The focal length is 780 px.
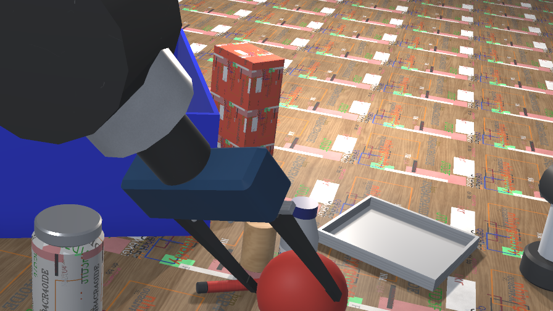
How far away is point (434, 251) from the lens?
1.04 meters

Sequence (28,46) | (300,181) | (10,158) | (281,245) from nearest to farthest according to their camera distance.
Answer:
(28,46)
(281,245)
(10,158)
(300,181)

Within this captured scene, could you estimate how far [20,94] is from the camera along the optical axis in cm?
42.0

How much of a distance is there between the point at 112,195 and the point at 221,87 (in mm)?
349

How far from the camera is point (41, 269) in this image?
74.6 cm

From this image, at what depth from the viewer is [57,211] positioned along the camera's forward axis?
768 mm

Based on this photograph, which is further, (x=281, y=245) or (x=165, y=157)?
(x=281, y=245)

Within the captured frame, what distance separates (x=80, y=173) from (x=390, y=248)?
1.362ft

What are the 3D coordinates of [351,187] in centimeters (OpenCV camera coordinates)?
(11.7, 5.0, 120.6)

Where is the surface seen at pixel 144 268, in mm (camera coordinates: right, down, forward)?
(-159, 135, 930)

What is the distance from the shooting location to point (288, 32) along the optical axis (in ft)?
6.74

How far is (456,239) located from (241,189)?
65.2 centimetres

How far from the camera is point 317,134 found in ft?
4.58

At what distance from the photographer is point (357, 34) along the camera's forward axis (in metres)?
2.12

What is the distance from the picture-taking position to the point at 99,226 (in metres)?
0.75

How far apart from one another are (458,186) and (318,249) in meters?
0.35

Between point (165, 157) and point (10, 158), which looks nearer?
point (165, 157)

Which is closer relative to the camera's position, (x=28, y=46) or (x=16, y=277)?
(x=28, y=46)

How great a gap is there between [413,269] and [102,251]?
0.40 metres

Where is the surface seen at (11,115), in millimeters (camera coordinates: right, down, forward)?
(-146, -22, 426)

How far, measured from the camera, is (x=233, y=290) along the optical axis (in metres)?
0.90

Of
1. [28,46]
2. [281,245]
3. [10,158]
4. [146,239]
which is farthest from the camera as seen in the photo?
[146,239]

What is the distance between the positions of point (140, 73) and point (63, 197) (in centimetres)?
55.7
